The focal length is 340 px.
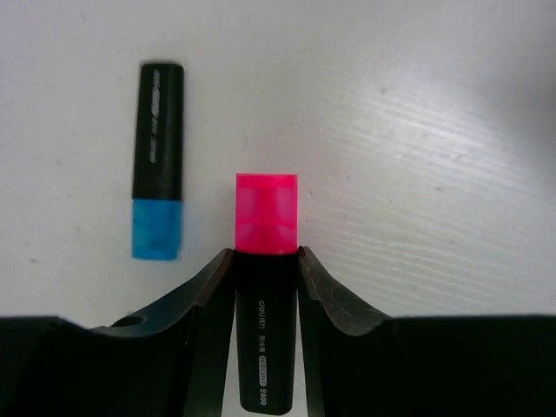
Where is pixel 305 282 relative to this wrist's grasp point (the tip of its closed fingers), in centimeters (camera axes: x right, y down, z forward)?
(1.3, 0.2, -4.6)

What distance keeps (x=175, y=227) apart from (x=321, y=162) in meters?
0.09

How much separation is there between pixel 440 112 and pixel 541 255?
8.7 cm

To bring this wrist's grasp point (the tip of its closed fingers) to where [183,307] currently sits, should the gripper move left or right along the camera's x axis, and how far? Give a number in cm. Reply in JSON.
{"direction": "left", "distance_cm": 1.8}

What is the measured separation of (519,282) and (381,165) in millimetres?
90

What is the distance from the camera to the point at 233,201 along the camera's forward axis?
0.19 m

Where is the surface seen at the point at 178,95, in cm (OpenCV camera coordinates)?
(-5.4, -6.2, 18.2)

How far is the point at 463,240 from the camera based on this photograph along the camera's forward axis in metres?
0.17

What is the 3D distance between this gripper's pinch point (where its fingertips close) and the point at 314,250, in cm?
4.1

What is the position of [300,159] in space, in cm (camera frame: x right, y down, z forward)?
(1.1, -2.7, 18.2)

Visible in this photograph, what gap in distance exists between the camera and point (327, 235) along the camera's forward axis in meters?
0.18

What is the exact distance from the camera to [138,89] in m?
0.18

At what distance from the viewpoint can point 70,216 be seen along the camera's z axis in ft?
0.66

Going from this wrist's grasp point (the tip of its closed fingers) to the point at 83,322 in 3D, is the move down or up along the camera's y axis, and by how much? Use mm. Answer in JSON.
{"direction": "down", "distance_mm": 48}

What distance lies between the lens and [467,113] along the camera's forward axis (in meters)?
0.17

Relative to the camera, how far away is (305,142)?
18.1 centimetres

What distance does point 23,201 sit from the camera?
0.20m

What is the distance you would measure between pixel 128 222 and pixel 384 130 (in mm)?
150

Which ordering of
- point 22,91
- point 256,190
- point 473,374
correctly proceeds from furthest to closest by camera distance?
1. point 22,91
2. point 256,190
3. point 473,374

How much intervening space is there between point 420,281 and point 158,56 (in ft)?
0.61

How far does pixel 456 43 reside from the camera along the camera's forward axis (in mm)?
169

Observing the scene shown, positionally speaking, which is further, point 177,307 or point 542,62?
point 542,62

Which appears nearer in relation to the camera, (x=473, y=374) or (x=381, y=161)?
(x=473, y=374)

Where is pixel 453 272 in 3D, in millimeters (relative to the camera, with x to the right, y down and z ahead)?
(88, 31, 174)

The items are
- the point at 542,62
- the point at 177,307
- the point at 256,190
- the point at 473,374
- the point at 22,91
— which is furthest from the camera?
the point at 22,91

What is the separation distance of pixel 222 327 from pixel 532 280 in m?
0.16

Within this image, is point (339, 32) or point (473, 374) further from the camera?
point (339, 32)
